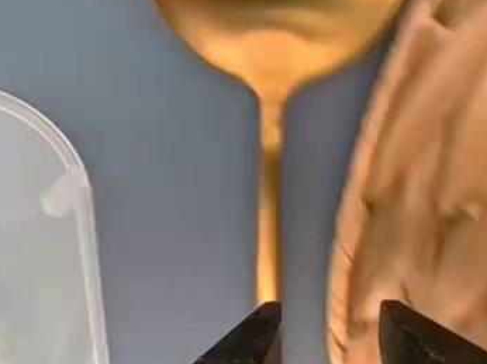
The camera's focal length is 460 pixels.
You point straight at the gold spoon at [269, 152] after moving 0.015 m left and 0.038 m up.
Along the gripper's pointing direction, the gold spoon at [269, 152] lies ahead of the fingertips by 0.014 m.
